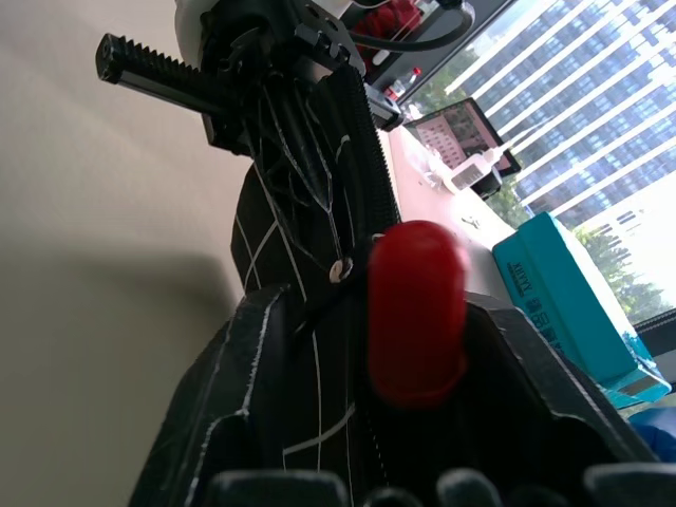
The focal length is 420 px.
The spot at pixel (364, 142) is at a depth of 4.2 inches.
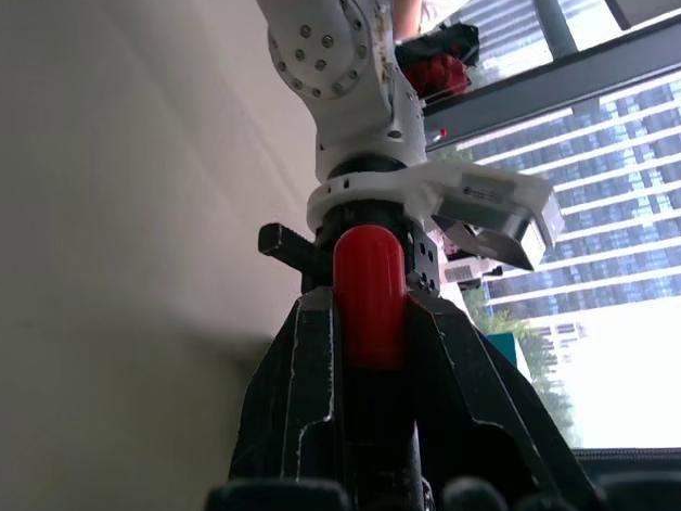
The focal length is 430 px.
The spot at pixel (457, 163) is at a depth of 7.4 inches.
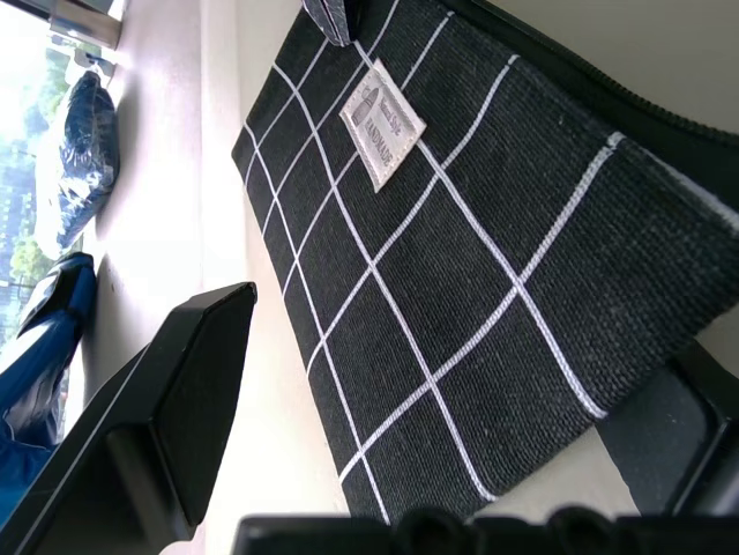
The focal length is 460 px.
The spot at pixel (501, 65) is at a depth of 4.2 inches.
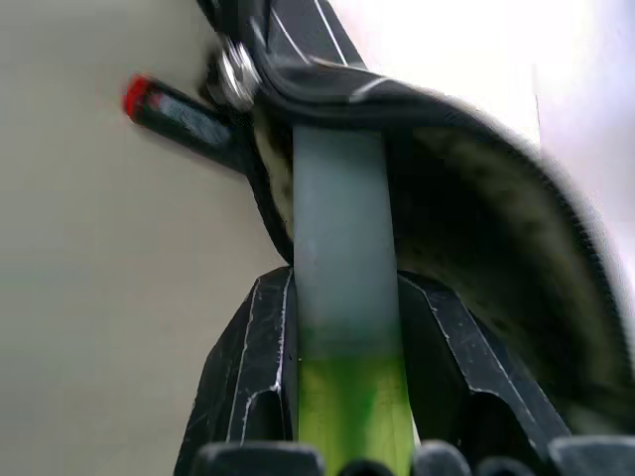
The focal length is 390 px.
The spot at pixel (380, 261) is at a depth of 3.4 inches.
